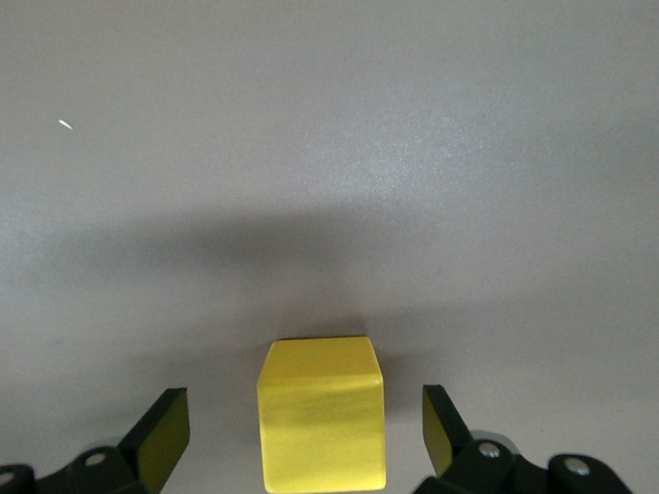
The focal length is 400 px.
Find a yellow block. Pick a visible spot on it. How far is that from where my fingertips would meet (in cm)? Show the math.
Where the fingertips would meet: at (305, 393), depth ≈ 16.4 cm
Yellow block: at (320, 413), depth ≈ 15.7 cm
Forward = object depth − fingertip depth = 15.7 − 16.4 = -0.7 cm
Right of the fingertips ≈ 0.6 cm
Down from the fingertips ≈ 0.6 cm
Distance = √(forward² + right² + down²) = √((-0.7)² + 0.6² + 0.6²) = 1.1 cm
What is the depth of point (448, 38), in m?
0.19
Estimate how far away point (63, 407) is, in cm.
20.6
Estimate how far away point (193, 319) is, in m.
0.20
